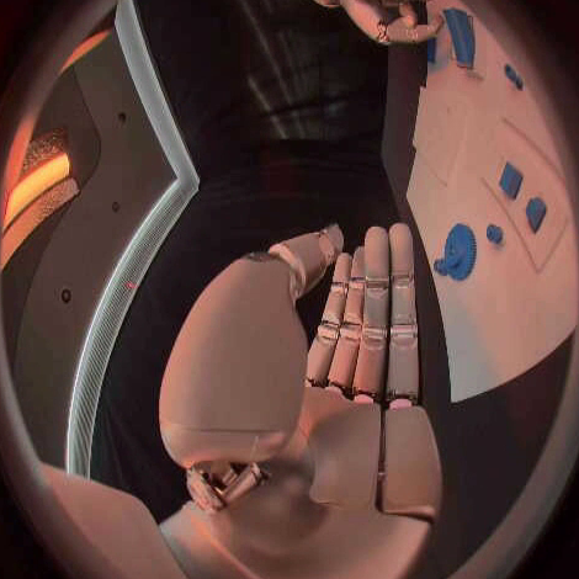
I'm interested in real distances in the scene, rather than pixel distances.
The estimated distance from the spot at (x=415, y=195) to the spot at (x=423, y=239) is 9.2 centimetres.
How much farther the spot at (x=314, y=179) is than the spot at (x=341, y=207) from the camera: 13.2 centimetres.
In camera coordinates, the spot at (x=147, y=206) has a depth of 103.2 centimetres.
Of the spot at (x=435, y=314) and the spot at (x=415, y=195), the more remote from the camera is the spot at (x=415, y=195).
